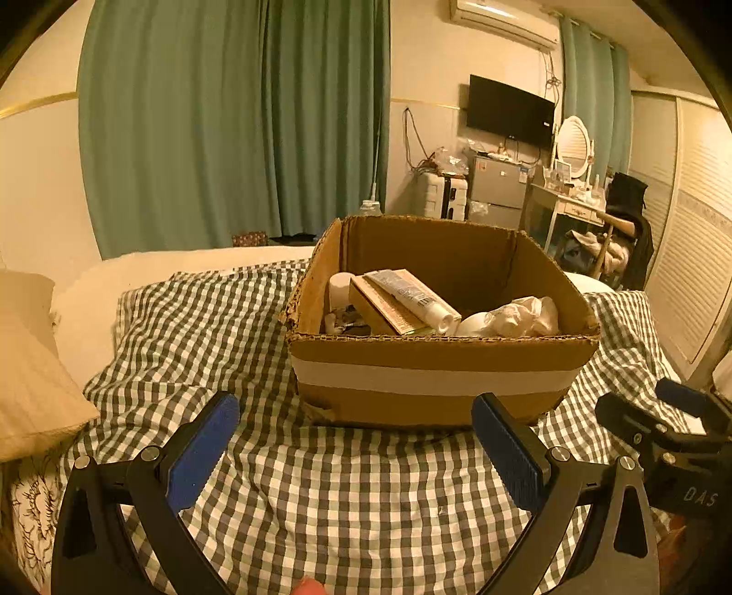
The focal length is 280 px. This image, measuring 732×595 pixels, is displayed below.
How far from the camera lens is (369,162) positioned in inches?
73.75

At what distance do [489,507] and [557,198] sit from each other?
1949 mm

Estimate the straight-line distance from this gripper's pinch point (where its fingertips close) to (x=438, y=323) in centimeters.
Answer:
12.2

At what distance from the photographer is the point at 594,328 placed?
0.605ft

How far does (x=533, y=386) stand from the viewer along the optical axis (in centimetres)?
20.9

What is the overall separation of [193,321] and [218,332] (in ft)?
0.156

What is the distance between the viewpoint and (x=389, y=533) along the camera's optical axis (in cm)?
19.1

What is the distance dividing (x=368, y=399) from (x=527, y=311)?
18.0 cm

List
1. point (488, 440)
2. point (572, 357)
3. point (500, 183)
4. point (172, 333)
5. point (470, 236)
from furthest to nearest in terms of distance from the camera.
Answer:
point (500, 183)
point (470, 236)
point (172, 333)
point (572, 357)
point (488, 440)

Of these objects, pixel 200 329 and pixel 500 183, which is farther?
pixel 500 183

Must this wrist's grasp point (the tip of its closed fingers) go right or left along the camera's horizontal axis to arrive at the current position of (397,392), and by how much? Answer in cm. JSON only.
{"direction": "right", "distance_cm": 3.4}

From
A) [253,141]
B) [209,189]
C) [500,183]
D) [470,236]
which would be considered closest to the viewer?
[470,236]

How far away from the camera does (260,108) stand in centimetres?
157.1

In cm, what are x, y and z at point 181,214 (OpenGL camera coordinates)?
(-78.5, 44.8, -104.2)

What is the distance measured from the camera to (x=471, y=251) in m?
0.372

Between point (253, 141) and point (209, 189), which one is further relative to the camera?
point (253, 141)

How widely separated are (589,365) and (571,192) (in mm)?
1906

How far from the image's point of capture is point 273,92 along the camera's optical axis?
5.069ft

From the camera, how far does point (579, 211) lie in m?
1.395

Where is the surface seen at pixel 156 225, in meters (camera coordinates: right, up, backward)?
(-0.799, 0.353, -0.883)

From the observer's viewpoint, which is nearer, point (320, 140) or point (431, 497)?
point (431, 497)

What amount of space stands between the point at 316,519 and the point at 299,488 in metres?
0.035

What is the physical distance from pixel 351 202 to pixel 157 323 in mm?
1958

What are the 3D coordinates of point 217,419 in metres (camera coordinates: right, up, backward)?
(-0.047, -0.037, -0.084)

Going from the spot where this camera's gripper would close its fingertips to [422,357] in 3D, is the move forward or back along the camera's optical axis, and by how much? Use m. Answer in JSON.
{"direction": "forward", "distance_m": 0.060}

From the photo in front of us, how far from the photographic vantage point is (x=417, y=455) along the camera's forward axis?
0.251 m

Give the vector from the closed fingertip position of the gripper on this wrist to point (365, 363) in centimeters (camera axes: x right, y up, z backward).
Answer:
(0.7, 0.0, -6.7)
